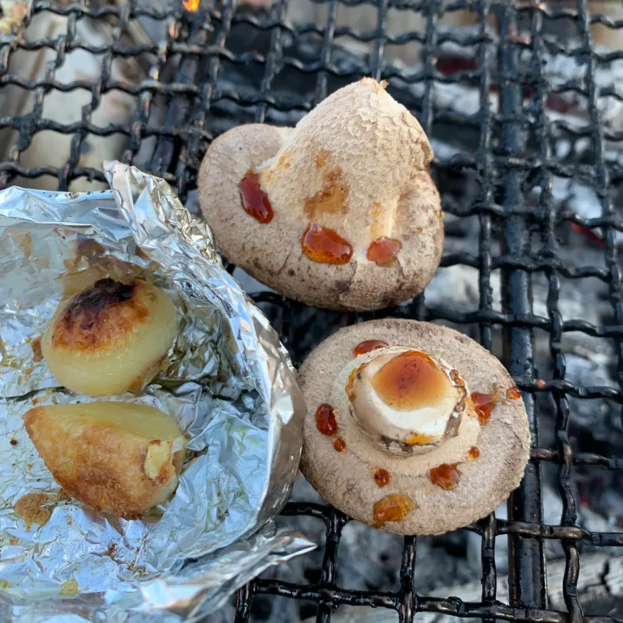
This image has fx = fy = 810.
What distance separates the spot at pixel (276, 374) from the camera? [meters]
about 0.148 m

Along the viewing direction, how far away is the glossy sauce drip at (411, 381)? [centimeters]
about 14.5 cm

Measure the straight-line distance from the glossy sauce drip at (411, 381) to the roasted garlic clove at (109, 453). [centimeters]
about 5.7 cm

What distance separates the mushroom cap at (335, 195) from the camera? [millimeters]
about 163 mm

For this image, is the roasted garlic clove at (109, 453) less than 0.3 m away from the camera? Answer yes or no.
yes

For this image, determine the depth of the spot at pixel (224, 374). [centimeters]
about 17.3 cm

